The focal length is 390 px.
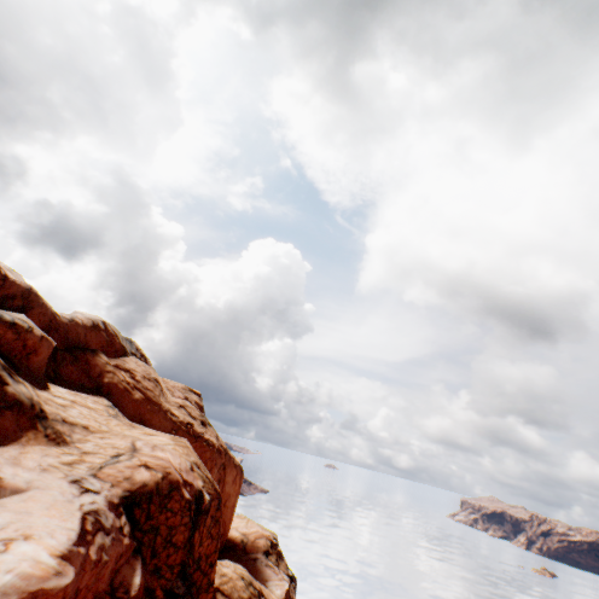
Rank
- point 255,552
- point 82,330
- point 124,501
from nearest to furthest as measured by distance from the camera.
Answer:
point 124,501 < point 82,330 < point 255,552

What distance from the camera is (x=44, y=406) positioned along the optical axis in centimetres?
1914

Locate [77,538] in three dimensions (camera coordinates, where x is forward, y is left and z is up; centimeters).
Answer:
(1317, 700, -748)

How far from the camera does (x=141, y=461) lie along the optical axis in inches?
740

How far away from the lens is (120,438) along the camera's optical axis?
67.4 feet

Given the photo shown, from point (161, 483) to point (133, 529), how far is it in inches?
87.1

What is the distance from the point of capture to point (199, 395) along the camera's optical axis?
51.2 m

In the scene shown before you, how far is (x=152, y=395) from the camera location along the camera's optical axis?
32779 mm

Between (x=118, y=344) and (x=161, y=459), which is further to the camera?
(x=118, y=344)

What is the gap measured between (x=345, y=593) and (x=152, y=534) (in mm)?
81078

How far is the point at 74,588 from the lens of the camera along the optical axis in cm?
1194

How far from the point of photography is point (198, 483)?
20.7 m

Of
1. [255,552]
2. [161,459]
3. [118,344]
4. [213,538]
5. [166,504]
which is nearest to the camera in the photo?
[166,504]

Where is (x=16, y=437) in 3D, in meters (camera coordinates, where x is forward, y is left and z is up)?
(16.81, 11.65, -5.60)

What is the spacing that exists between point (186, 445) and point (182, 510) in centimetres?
570

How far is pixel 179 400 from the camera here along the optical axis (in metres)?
38.7

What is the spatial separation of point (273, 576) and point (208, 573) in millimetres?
20981

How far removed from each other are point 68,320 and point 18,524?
18.7m

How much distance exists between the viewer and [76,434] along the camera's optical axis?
19.4 metres

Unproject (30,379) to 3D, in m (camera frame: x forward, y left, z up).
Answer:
(21.05, 14.03, -4.09)

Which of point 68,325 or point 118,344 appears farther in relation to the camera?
point 118,344

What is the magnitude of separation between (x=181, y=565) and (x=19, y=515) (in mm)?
6734

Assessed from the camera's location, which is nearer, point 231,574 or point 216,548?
point 216,548
